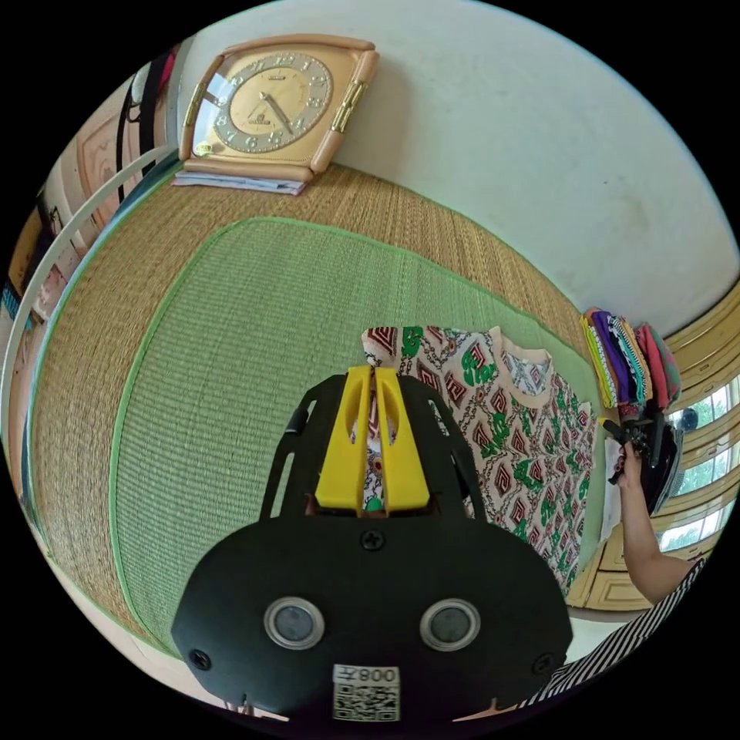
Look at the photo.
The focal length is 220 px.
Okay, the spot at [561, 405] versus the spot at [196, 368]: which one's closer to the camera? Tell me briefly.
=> It's the spot at [196, 368].
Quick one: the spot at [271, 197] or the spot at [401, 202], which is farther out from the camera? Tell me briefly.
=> I think the spot at [401, 202].
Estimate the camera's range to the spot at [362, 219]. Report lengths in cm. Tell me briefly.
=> 34.5 cm or so.
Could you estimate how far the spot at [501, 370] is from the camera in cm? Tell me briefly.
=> It's about 33.4 cm away.
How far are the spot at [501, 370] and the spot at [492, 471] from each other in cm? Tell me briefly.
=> ~16.7 cm
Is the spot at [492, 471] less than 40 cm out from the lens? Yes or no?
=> Yes
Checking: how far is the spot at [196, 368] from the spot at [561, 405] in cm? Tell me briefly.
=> The distance is about 67.3 cm.
